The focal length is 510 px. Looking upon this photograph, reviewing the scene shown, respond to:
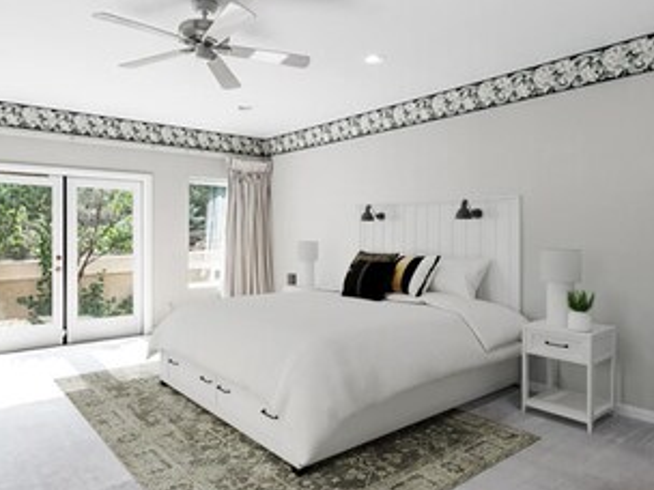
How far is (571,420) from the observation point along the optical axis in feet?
11.5

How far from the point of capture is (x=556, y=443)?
3144mm

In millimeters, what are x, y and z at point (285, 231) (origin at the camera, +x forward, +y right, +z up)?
(6610, -570, 188)

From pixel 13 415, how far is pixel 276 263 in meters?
3.77

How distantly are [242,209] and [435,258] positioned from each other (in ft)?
9.75

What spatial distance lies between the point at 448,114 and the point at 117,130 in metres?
3.56

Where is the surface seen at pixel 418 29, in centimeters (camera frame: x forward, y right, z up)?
(319, 56, 136)

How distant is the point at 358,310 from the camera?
3663 millimetres

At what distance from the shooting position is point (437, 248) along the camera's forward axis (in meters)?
4.76

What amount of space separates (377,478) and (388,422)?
1.51 ft

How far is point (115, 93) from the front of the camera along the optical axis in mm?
4502

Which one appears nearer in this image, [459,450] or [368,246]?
[459,450]

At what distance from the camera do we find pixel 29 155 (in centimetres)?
506

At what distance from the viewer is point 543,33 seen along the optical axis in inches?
130

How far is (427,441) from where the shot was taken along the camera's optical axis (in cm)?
312

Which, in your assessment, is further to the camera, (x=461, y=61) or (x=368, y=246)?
(x=368, y=246)

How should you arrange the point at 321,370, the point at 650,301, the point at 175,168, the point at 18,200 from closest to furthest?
the point at 321,370, the point at 650,301, the point at 18,200, the point at 175,168

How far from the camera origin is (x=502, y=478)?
2707 millimetres

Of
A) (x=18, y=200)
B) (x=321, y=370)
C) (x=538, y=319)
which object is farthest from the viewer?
(x=18, y=200)

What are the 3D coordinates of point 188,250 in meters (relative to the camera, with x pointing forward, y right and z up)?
(6.27, -1.75, -0.06)

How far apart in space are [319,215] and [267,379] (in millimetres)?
3450

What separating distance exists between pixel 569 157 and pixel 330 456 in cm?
272

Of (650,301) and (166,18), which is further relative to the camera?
(650,301)
